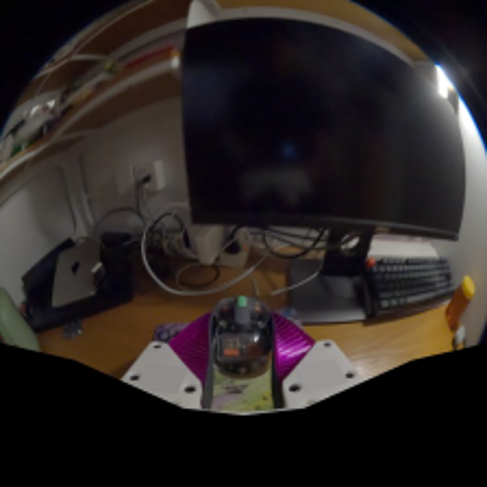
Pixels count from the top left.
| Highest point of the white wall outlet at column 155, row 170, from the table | 24.7 centimeters |
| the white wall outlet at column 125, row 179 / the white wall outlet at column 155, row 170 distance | 12.4 centimeters |
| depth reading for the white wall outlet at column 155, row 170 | 46.4 centimeters |
